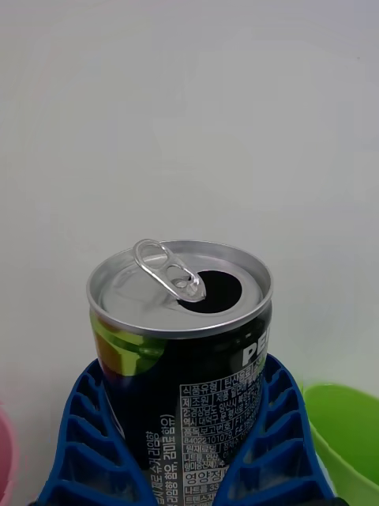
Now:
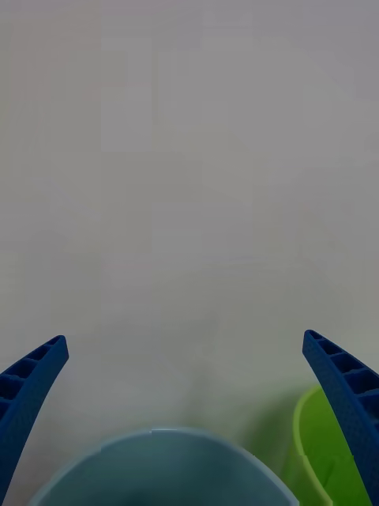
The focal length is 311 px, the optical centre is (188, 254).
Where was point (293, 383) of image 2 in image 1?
[302, 379]
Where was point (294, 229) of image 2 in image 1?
[313, 266]
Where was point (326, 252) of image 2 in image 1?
[332, 285]
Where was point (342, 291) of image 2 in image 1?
[341, 314]
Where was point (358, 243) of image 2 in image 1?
[354, 282]
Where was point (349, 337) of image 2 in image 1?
[345, 351]
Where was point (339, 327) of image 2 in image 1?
[338, 341]
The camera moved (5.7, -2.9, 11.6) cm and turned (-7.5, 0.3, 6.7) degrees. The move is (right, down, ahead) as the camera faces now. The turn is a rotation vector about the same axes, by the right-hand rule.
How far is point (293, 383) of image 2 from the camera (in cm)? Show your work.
Match in image 1: (302, 379)
Lens distortion: small
With the camera's turn undone = (302, 379) rotated by (7.5, -0.3, -6.7) degrees = (307, 321)
Shift in y = 321 - 383 = -62 px
Pixels from centre = 321 - 254 = 67 px
Depth = (focal length * move down - pixels from centre * move ahead) / shift = (311 * (-2.9) - 67 * 11.6) / (-62) = (-901.9 - 777.2) / (-62) = -1679.1 / (-62) = 27.1 cm
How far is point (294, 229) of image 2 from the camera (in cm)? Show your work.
Match in image 1: (313, 266)
Lens distortion: small
With the camera's turn undone = (313, 266) rotated by (7.5, -0.3, -6.7) degrees = (310, 211)
Shift in y = 211 - 229 = -18 px
Pixels from centre = 211 - 254 = -43 px
Depth = (focal length * move down - pixels from centre * move ahead) / shift = (311 * (-2.9) - (-43) * 11.6) / (-18) = (-901.9 - (-498.8)) / (-18) = -403.1 / (-18) = 22.4 cm
